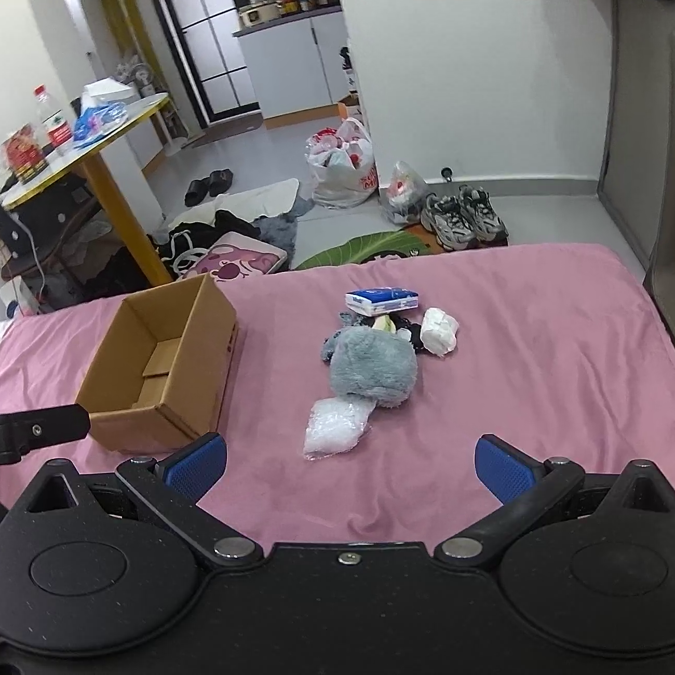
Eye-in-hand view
Query: Counting objects from the left edge of the photo, would the grey fluffy toy at (374, 364) be counted before the pink bedcover at (564, 362)?
Result: Yes.
Query: Claim one: the pink bedcover at (564, 362) sits left of the grey fluffy toy at (374, 364). Claim two: the pink bedcover at (564, 362) sits right of the grey fluffy toy at (374, 364). Which claim is true, the first claim or the second claim?
Result: The second claim.
Query: For a narrow frame that holds only half the photo, left or right, which half should go in so the cardboard box at (151, 390) is included?
Result: Left.
Query: A crop window starts centred on the image; to bring it closer to the cardboard box at (151, 390), should it slide left or right?
Result: Left.
